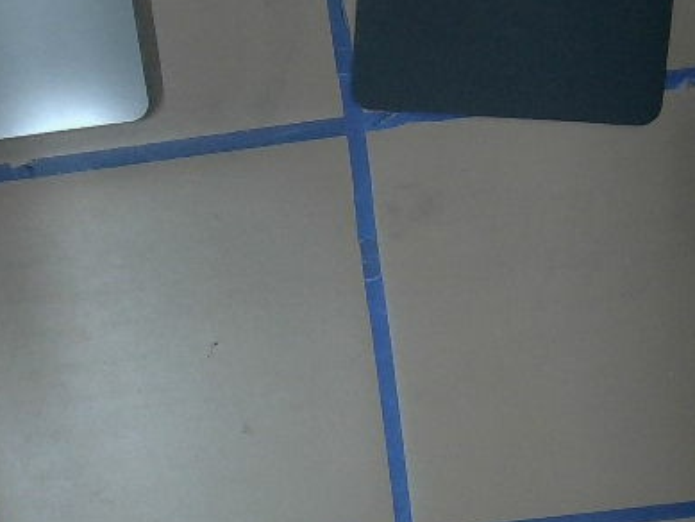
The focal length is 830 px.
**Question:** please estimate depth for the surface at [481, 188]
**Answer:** Maybe 45.4 cm.

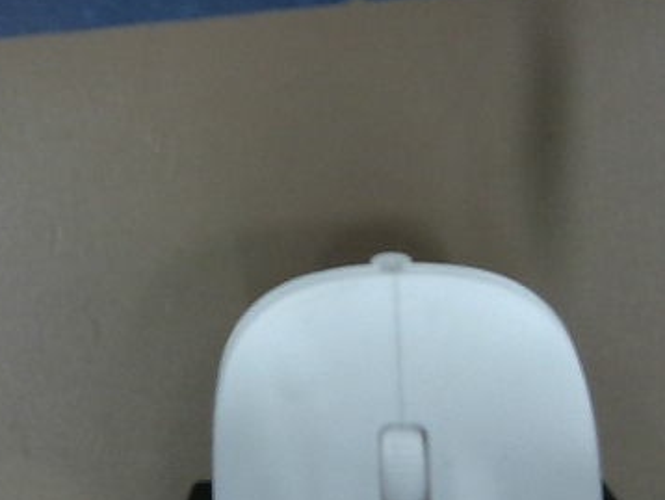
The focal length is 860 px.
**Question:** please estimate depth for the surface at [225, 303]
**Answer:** Maybe 14.6 cm.

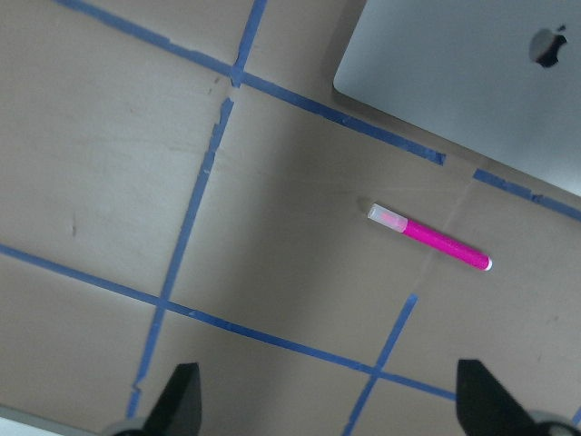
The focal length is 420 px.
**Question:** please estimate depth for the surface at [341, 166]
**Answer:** Maybe 40.0 cm.

